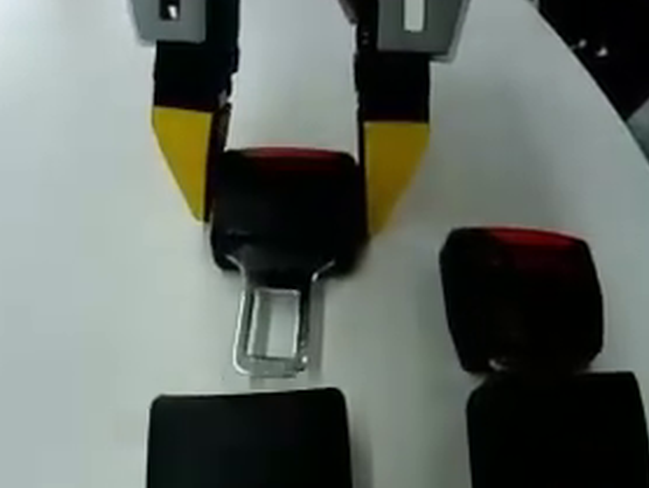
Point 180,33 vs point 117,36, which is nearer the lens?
Point 180,33.

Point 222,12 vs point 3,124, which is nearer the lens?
Point 222,12.

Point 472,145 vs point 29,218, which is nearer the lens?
Point 29,218.

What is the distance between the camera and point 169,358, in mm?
154mm.

